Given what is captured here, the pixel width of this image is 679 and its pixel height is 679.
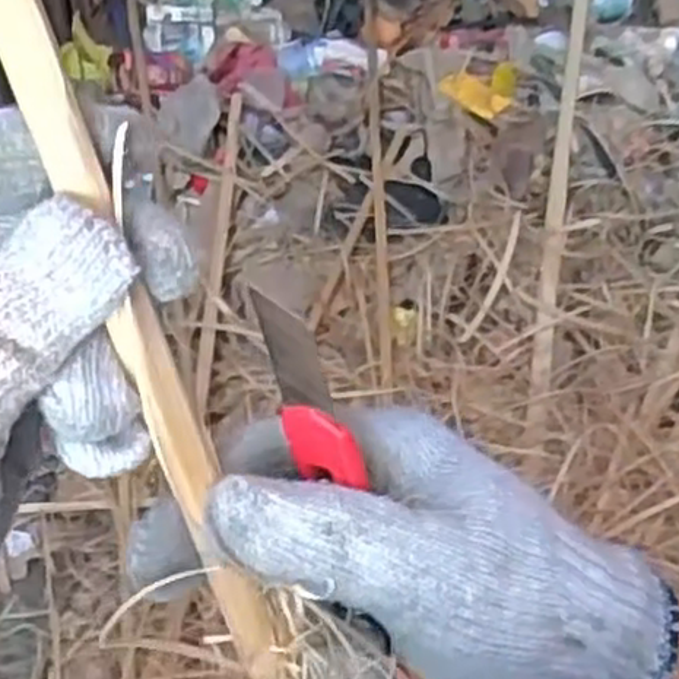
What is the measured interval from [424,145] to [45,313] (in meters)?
0.888

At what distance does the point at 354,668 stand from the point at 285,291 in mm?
726

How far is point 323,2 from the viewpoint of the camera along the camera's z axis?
1.239 metres

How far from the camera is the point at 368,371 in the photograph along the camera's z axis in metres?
0.942

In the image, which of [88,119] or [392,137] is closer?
[88,119]

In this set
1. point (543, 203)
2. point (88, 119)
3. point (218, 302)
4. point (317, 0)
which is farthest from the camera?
point (317, 0)

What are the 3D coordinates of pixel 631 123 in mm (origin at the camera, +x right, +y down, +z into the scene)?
(343, -254, 1220)

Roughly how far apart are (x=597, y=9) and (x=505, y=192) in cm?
36.3

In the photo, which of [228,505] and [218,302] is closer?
[228,505]

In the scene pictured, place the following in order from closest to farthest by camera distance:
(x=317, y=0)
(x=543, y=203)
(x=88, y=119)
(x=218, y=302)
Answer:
(x=88, y=119), (x=218, y=302), (x=543, y=203), (x=317, y=0)

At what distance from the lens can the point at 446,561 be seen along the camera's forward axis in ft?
0.902

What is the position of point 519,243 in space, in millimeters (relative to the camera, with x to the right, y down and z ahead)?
(181, -97, 1044)

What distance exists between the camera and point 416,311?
3.283ft

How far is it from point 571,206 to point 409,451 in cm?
83.7

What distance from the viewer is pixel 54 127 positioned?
0.808 ft

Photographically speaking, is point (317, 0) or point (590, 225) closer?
point (590, 225)

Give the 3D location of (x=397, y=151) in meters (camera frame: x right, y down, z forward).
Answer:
(0.062, -0.199, 1.095)

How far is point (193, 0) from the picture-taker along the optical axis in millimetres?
1200

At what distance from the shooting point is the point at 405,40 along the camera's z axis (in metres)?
1.238

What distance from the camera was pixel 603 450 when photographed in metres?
0.910

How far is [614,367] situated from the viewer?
0.975 metres

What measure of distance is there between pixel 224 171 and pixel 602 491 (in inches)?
19.33

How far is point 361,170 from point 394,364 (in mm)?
239
